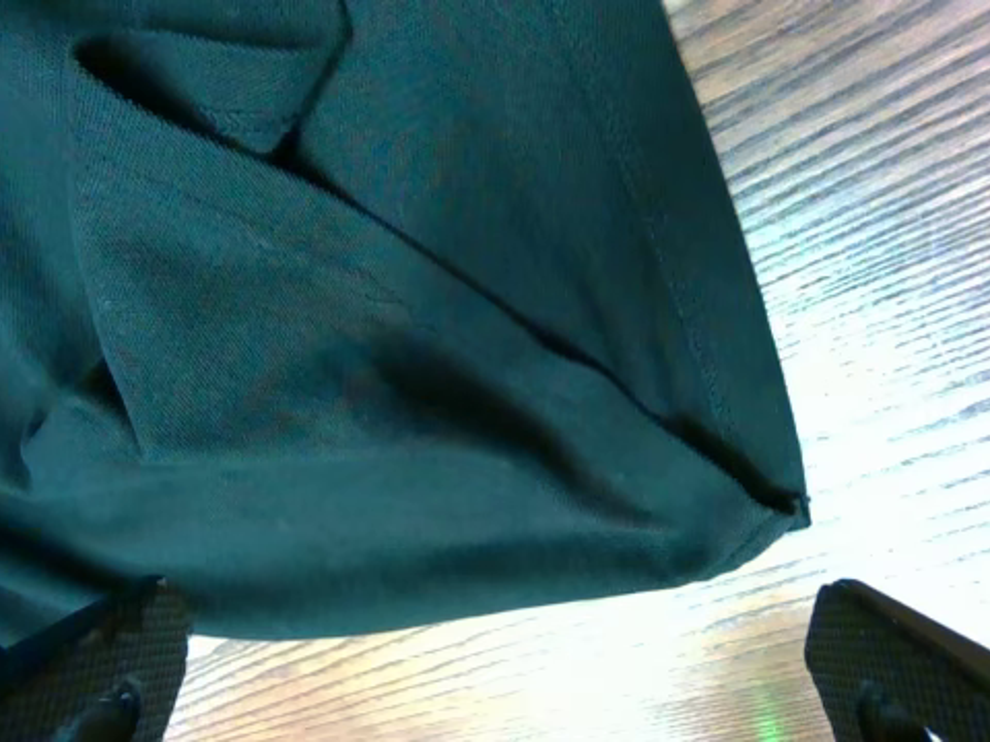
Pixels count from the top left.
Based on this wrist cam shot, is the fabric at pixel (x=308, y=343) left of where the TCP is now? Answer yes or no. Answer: yes
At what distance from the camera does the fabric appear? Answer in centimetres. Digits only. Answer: 18.4
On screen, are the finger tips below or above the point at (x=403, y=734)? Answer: above
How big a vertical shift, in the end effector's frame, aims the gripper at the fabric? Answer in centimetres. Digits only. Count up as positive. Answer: 0.1
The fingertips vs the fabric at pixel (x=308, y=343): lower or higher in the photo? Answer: lower
